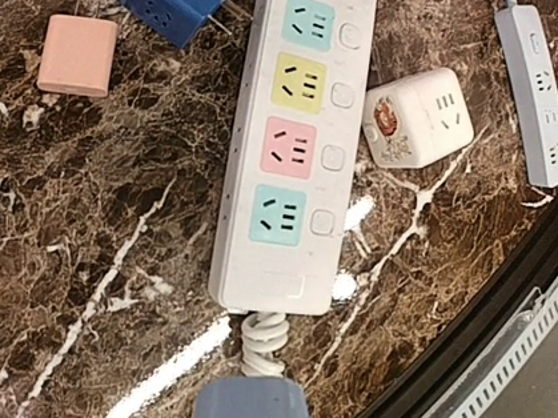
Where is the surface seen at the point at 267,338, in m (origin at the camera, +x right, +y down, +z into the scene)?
(-0.007, 0.082, 0.282)

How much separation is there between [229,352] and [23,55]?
0.240 meters

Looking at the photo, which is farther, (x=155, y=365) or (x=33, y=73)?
(x=155, y=365)

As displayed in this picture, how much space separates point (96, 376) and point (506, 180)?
0.383 metres

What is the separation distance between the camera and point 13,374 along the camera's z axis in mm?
250

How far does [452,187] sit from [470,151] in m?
0.039

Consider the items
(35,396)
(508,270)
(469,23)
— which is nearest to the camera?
(35,396)

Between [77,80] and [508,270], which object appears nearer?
[77,80]

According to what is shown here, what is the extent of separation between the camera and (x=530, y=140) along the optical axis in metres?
0.388

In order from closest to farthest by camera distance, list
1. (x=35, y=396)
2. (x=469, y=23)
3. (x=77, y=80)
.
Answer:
(x=77, y=80)
(x=35, y=396)
(x=469, y=23)

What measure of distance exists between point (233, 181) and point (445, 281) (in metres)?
0.213

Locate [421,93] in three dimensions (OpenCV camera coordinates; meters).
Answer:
(0.092, -0.075, 0.281)

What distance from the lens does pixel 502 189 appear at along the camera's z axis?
39.4 cm

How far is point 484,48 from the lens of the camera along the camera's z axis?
377 millimetres

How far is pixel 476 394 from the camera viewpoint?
1.322 ft

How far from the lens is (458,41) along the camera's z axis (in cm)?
36.4

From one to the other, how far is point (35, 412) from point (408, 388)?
0.302 meters

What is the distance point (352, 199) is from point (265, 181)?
85 millimetres

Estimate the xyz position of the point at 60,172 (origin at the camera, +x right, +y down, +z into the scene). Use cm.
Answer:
(-13.2, -2.4, 25.6)

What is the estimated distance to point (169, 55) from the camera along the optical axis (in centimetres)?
27.6

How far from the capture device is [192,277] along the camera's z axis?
0.292 metres

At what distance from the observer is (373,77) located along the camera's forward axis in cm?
33.3

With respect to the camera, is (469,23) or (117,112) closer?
(117,112)
